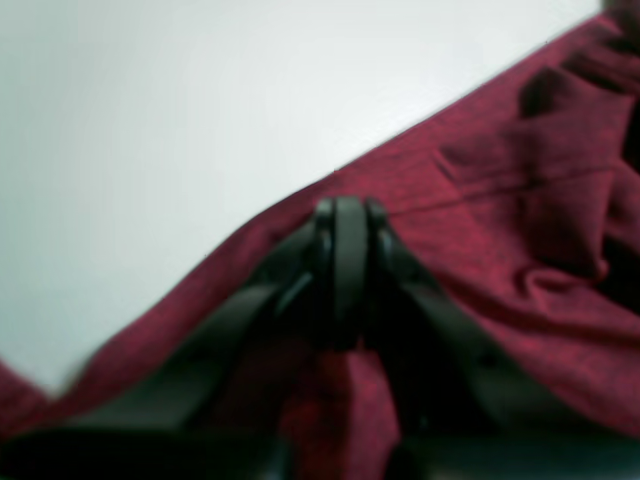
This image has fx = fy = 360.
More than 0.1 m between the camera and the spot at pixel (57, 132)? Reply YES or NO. YES
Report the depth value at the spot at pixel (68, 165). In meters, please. The distance from the camera to the spot at pixel (68, 165) comes out to 0.126 m.
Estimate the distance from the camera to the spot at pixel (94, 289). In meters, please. The spot at pixel (94, 289) has a depth from the camera of 0.119 m.
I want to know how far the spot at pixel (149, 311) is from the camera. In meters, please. From where the picture was taken, the spot at pixel (149, 311) is about 0.119 m away.
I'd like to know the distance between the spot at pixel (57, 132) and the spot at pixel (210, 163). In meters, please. The 3D distance between the spot at pixel (57, 132) and the spot at pixel (210, 163) comes to 0.051 m.
